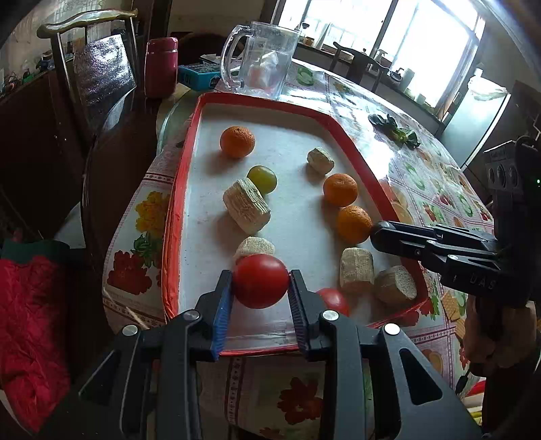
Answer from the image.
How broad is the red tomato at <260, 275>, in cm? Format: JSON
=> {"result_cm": 3.1}
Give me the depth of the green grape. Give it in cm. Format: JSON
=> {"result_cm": 17.8}
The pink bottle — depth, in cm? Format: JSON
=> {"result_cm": 27.9}
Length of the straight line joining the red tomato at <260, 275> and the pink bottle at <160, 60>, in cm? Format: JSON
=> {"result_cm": 42.9}
